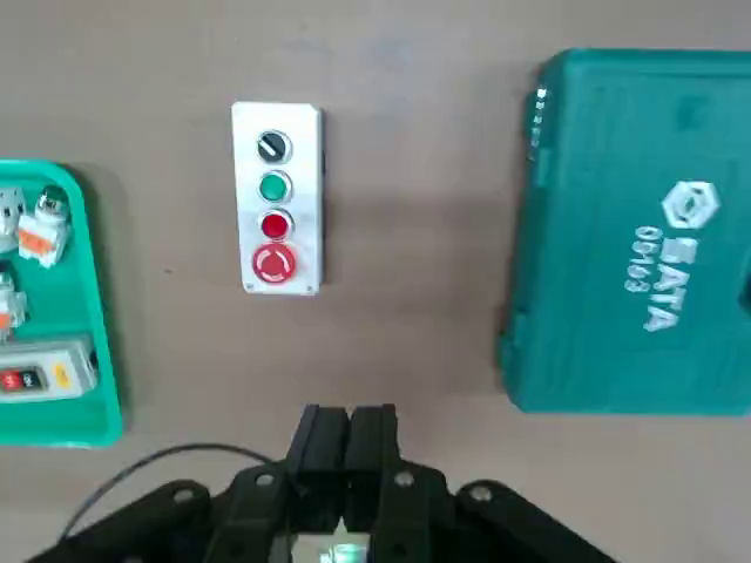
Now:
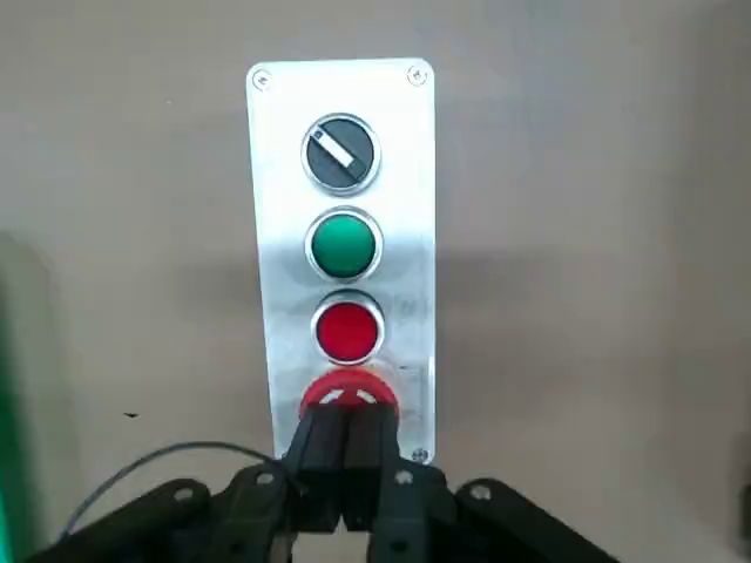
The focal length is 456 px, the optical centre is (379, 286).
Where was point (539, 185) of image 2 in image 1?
[389, 158]
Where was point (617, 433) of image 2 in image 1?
[432, 295]
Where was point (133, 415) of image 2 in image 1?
[169, 272]
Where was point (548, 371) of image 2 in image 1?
[394, 259]
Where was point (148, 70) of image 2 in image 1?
[179, 85]
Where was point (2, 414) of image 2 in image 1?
[100, 269]
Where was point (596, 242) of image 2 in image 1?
[420, 190]
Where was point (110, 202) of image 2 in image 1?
[159, 155]
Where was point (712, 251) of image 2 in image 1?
[482, 199]
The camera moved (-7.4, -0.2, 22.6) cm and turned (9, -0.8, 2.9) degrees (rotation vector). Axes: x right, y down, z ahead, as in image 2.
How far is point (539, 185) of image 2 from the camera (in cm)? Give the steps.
In image 1: (389, 158)
Lens distortion: small
Corrected for the turn = (389, 158) rotated by (-9, 0.8, -2.9) degrees = (390, 232)
Disparity in x = 390 - 539 = -149 px
Pixels from centre = 390 - 379 = 11 px
Depth = (focal length × move right - pixels from centre × move ahead) / disparity = (456 × (-7.4) - 11 × 22.6) / (-149) = (-3374.4 - 248.6) / (-149) = -3623 / (-149) = 24.3 cm
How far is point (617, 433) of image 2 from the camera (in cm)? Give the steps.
In image 1: (432, 295)
Lens distortion: small
Corrected for the turn = (432, 295) rotated by (-9, 0.8, -2.9) degrees = (442, 365)
Disparity in x = 442 - 617 = -175 px
Pixels from centre = 442 - 379 = 63 px
Depth = (focal length × move right - pixels from centre × move ahead) / disparity = (456 × (-7.4) - 63 × 22.6) / (-175) = (-3374.4 - 1423.8) / (-175) = -4798.2 / (-175) = 27.4 cm
